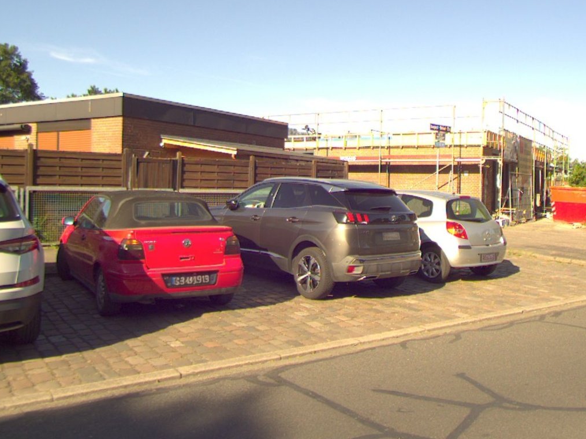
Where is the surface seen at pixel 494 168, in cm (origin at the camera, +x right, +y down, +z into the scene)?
(834, -202, 2319)

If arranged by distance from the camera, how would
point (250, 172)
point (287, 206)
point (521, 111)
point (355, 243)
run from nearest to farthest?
point (355, 243) → point (287, 206) → point (250, 172) → point (521, 111)

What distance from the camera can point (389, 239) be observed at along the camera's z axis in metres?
7.95

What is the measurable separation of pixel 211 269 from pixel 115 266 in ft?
3.47

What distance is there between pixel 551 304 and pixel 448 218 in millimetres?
2248

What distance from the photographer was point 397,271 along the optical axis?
28.9 feet

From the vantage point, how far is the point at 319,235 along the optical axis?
762 centimetres

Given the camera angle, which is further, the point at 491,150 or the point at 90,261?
the point at 491,150

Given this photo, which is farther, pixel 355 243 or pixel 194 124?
pixel 194 124

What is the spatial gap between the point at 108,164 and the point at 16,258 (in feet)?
24.7

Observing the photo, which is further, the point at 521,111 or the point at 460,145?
the point at 521,111

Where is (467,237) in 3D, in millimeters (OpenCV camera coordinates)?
(2889, 282, 9354)

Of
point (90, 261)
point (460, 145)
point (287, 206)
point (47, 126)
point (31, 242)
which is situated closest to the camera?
point (31, 242)

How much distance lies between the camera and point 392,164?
23980mm

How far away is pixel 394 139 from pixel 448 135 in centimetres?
236

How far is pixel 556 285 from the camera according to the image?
30.0ft

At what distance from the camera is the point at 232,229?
6852mm

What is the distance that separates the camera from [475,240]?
9.54m

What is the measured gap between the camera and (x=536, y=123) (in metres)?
26.5

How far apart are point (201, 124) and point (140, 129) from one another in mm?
2424

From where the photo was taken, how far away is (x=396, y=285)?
884 cm

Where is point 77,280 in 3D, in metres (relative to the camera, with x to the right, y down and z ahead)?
(-3.10, 0.84, 8.35)

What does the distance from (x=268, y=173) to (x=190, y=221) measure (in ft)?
25.1
